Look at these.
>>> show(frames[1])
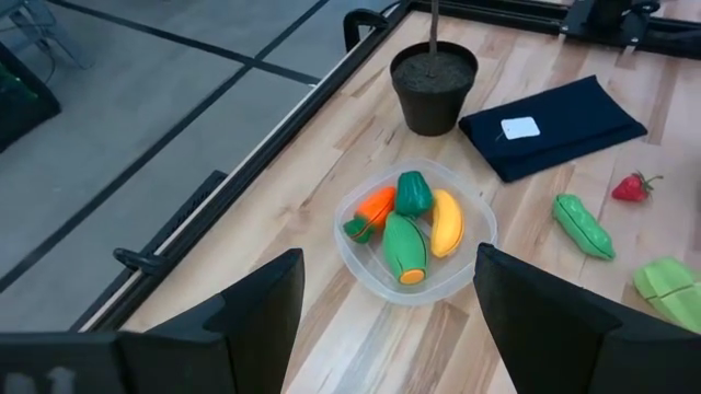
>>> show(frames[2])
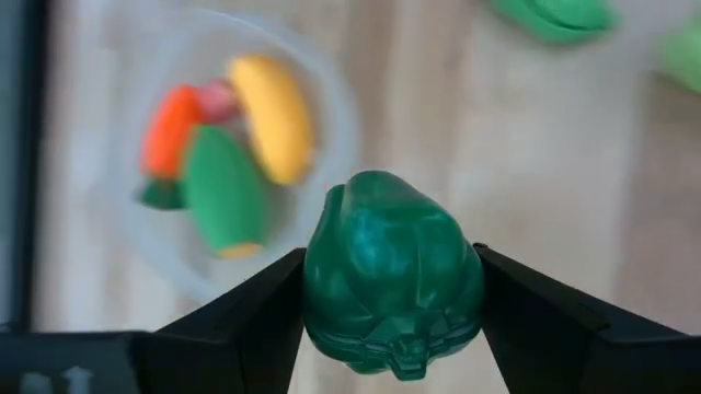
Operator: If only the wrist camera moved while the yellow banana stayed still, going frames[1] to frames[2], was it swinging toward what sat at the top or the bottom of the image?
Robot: The bottom
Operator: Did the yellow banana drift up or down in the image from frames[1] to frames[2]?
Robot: Up
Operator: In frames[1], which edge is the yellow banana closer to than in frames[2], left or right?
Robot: Right
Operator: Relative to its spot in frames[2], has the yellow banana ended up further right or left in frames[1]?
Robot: Right
